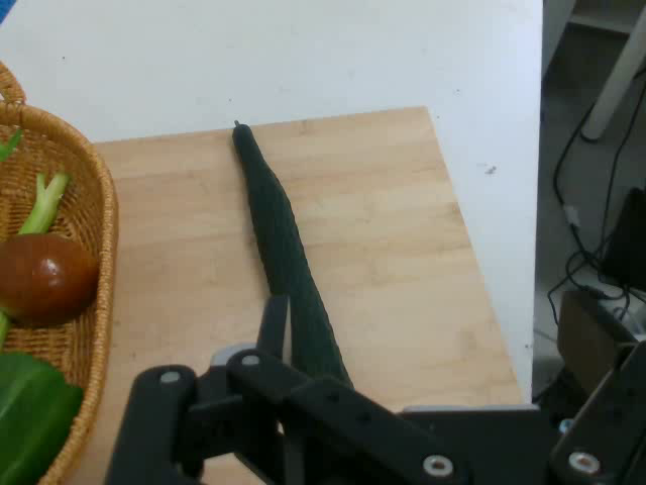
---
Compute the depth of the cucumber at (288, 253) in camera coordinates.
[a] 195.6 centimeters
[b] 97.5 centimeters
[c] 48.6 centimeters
c

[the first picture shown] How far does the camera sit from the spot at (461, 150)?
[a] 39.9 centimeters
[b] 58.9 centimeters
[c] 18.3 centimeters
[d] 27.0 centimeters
b

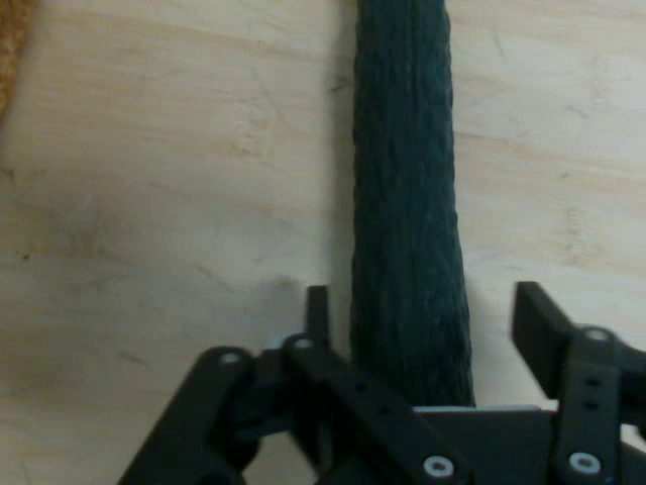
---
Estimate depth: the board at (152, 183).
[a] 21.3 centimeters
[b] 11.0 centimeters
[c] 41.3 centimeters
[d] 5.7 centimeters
a

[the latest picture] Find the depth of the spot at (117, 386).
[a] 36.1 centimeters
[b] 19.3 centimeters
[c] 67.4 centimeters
b

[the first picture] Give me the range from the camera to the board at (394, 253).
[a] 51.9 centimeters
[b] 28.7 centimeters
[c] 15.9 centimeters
a

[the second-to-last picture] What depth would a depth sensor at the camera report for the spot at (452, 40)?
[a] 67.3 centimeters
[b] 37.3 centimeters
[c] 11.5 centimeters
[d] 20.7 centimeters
a

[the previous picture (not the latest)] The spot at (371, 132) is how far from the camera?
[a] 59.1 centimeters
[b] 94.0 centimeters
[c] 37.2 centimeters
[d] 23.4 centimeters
a

